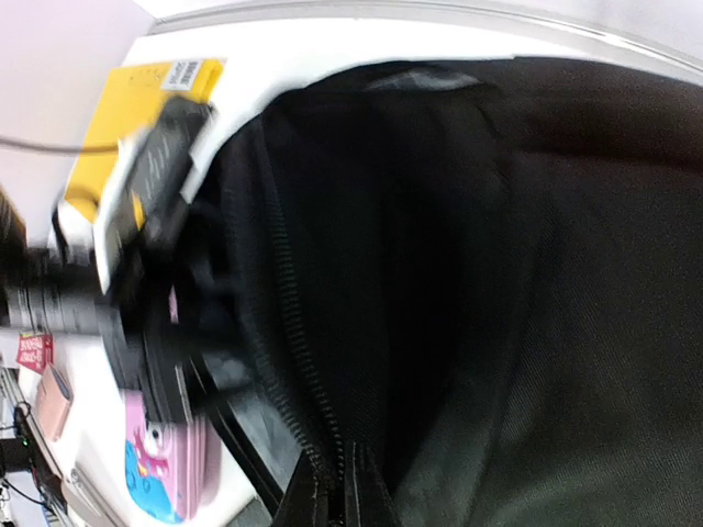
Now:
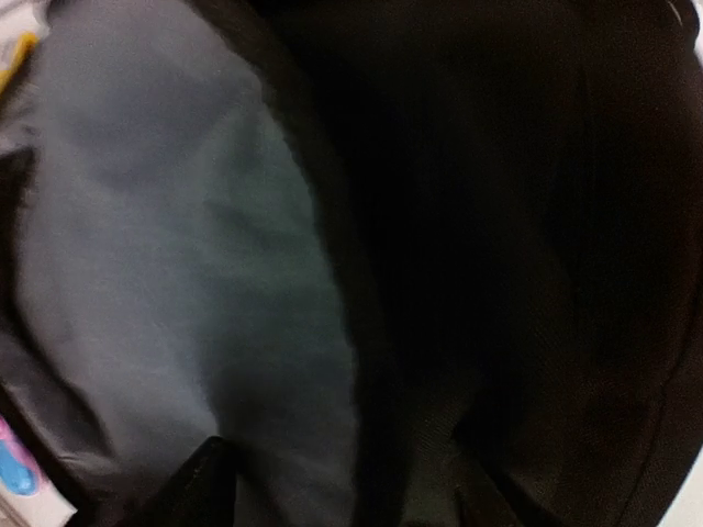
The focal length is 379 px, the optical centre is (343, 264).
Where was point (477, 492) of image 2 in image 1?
on the gripper
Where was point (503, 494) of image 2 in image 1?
on the gripper
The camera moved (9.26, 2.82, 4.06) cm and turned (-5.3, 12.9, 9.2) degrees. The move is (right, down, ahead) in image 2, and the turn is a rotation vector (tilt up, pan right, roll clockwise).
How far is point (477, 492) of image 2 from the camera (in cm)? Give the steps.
In image 1: it moves with the camera, so can't triangulate
Depth ≈ 6.8 cm
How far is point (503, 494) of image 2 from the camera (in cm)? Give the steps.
In image 1: it moves with the camera, so can't triangulate
Depth ≈ 6.3 cm
